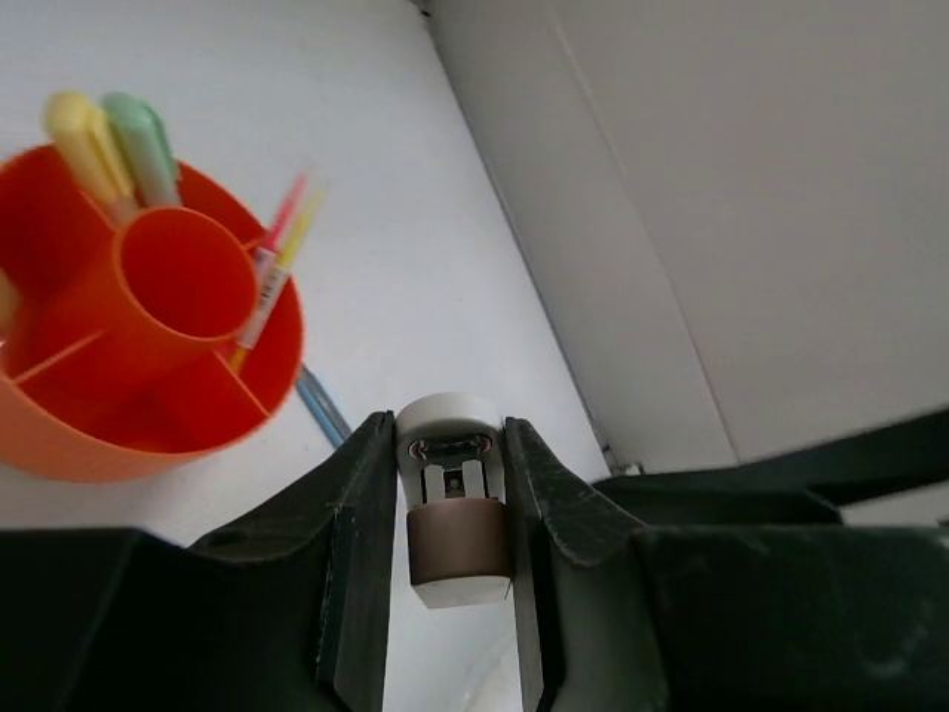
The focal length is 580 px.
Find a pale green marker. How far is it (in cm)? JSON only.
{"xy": [141, 141], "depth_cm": 24.1}
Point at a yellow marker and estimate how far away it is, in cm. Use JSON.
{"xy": [82, 125], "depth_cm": 22.3}
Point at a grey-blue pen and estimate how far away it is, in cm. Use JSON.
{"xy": [319, 414], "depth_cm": 42.2}
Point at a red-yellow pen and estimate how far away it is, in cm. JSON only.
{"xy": [282, 245], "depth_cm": 30.9}
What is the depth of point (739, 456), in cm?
78.3
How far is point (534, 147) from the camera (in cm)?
81.0
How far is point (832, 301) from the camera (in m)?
0.693
